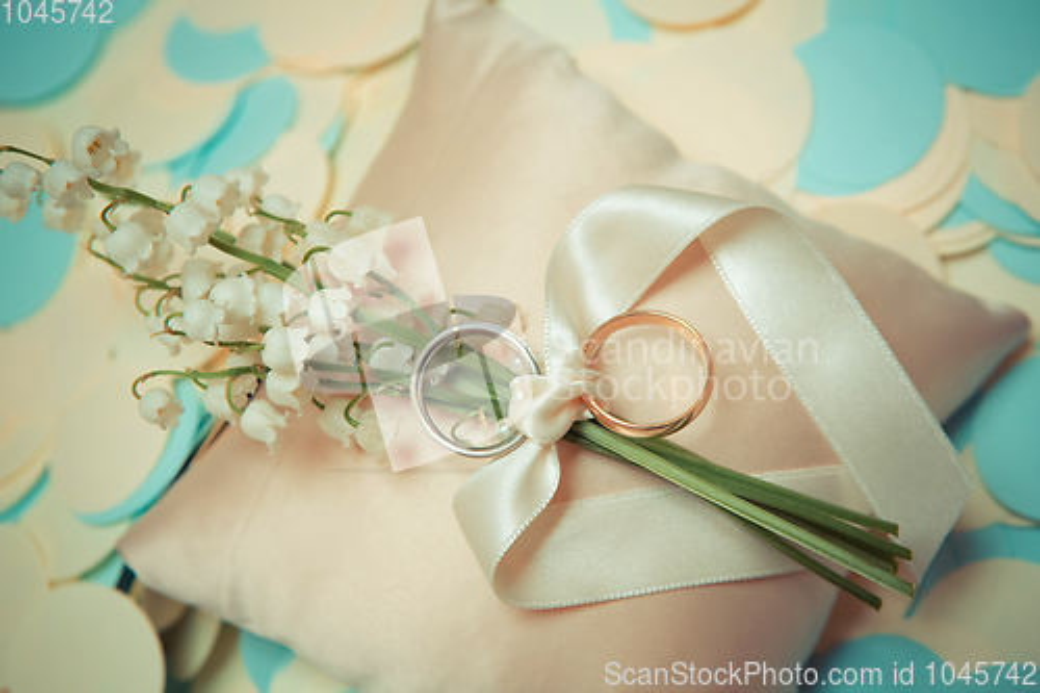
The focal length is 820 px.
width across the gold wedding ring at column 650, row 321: 0.8 inches.
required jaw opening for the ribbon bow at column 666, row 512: 2.9 inches.
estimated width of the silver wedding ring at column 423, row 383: 0.8 inches.
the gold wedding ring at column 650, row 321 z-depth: 5.2 inches.
